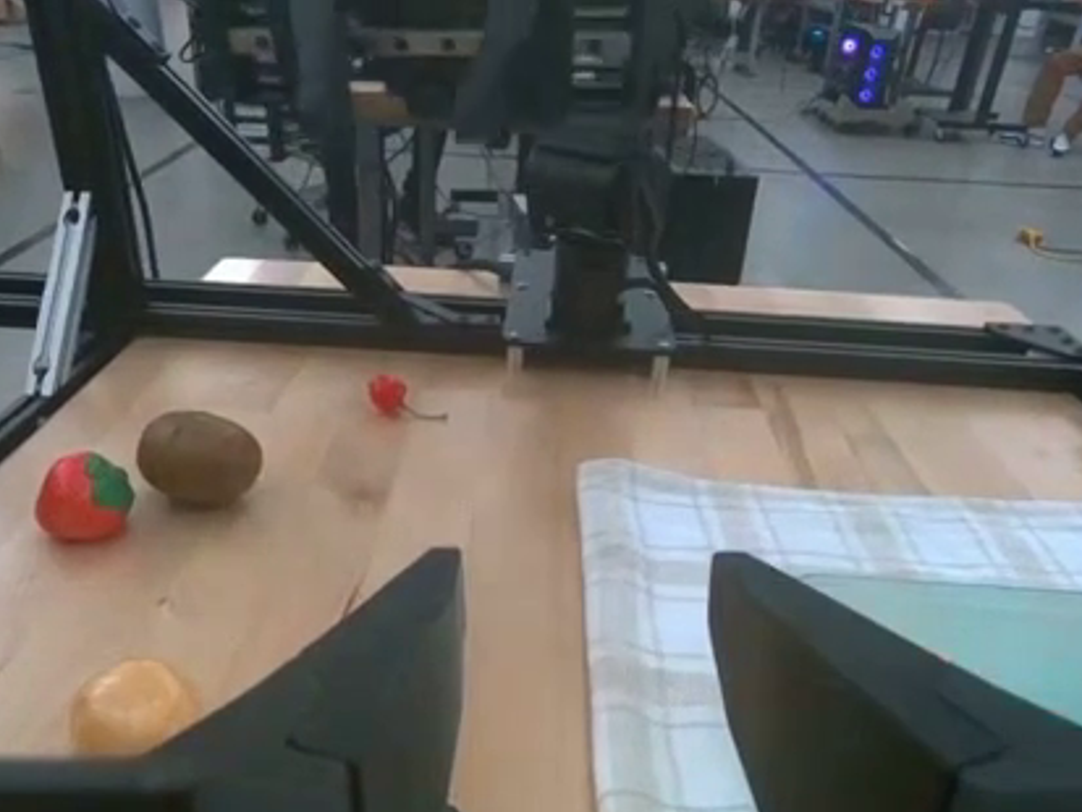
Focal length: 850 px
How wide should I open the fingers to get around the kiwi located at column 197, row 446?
6.3 cm.

